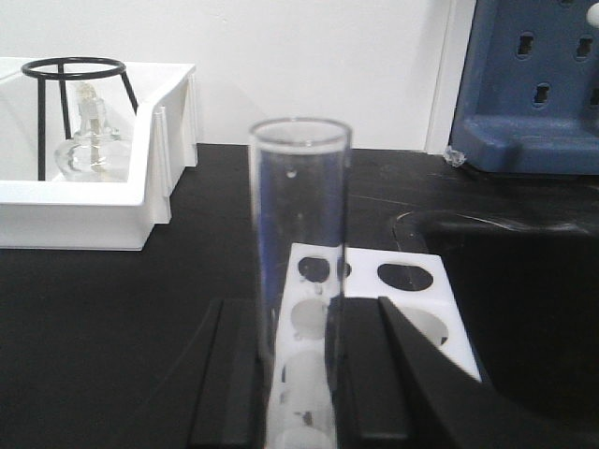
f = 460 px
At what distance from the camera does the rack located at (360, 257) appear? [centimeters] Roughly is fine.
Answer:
26 cm
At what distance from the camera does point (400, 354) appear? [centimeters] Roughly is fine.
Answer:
9 cm
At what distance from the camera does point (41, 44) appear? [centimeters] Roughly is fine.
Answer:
57 cm
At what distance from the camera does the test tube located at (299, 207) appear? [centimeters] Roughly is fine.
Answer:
9 cm
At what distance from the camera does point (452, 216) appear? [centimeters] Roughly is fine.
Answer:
46 cm
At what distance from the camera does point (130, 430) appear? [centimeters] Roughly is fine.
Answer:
7 cm
